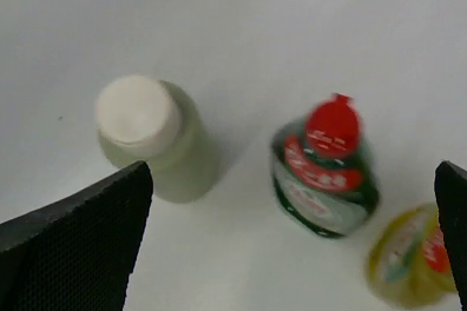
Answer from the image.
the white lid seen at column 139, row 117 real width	5.3 cm
